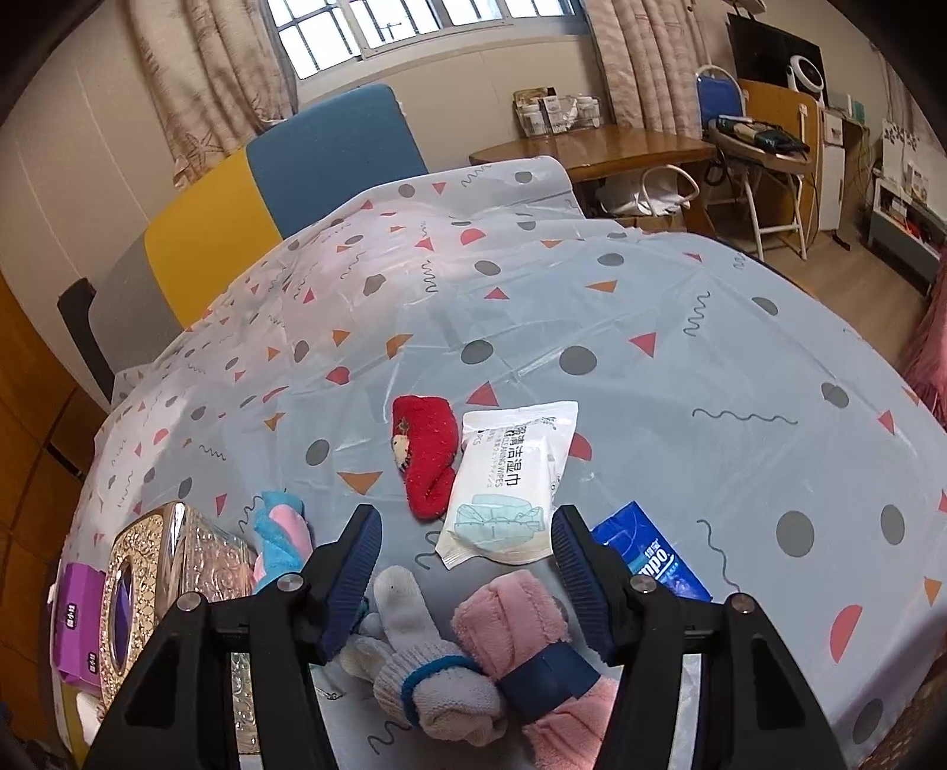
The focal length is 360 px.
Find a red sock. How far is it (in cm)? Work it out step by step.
Position in the image: (426, 454)
Opposite edges: (424, 396), (428, 521)
Size in the image = √((428 - 424)² + (521 - 396)²) = 125 px
Real size ≈ 8.9 cm
Distance from the camera = focal length × real size / size in the image = 360 × 8.9 / 125 = 25.6 cm
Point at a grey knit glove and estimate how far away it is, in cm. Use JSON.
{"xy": [420, 658], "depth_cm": 14.4}
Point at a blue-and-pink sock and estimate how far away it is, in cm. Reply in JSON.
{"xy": [278, 539], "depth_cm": 20.0}
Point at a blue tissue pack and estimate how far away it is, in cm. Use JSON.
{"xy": [653, 557], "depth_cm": 15.6}
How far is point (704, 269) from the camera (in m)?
0.32
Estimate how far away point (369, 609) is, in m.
0.21
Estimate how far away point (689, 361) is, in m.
0.25
